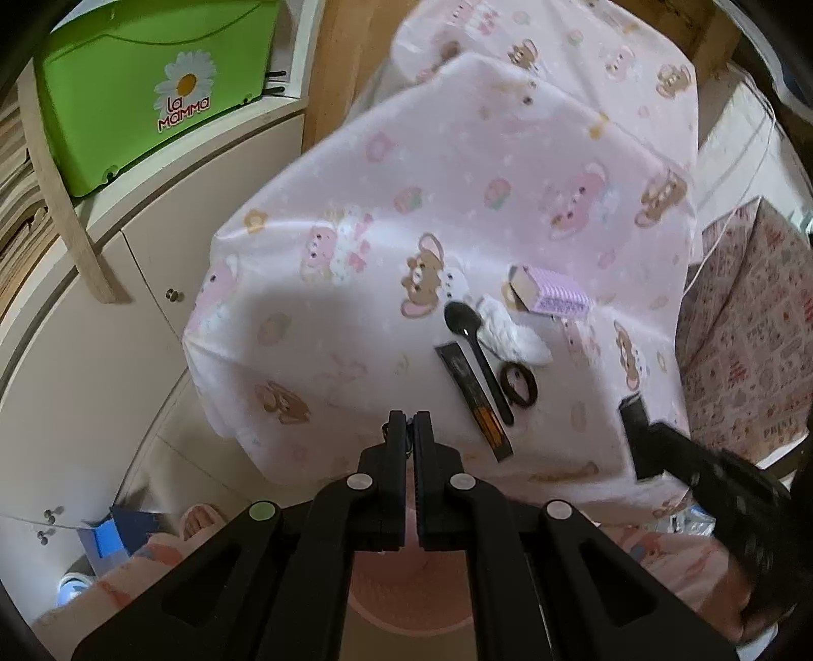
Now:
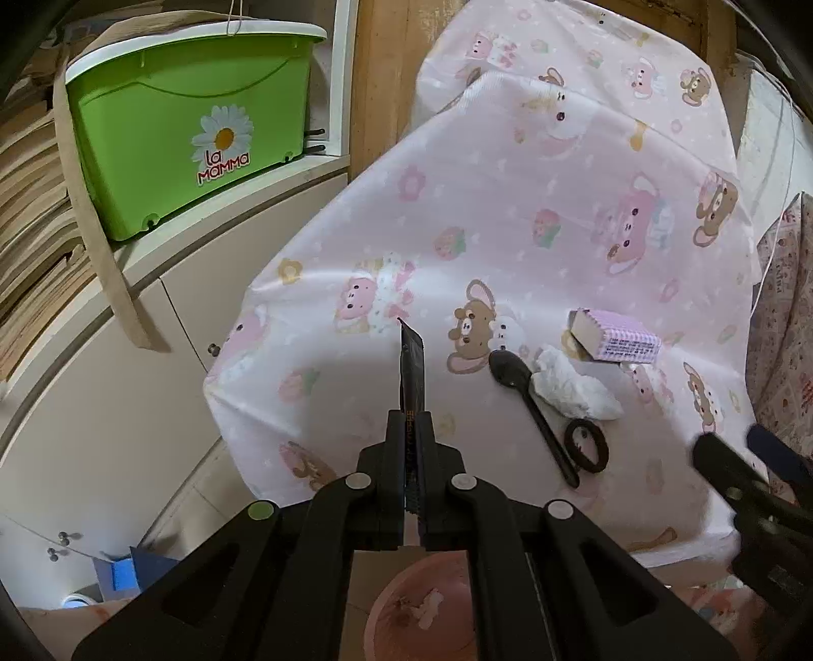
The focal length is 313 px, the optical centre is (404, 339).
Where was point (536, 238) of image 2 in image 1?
[487, 202]
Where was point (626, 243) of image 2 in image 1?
[570, 214]
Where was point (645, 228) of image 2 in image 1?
[589, 205]
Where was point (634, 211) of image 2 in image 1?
[581, 189]
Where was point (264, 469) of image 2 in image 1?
[239, 408]
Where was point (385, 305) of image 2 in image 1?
[345, 254]
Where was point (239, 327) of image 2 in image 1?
[212, 278]
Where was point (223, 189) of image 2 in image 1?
[181, 135]
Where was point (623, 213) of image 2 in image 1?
[571, 190]
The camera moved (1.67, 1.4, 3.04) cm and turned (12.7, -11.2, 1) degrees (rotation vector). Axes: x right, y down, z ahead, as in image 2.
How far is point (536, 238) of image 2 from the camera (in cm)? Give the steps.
Match in image 1: (487, 202)
Lens distortion: too large to triangulate
Depth ≈ 23.3 cm
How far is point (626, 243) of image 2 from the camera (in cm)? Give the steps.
Match in image 1: (570, 214)
Lens distortion: too large to triangulate
Depth ≈ 20.9 cm
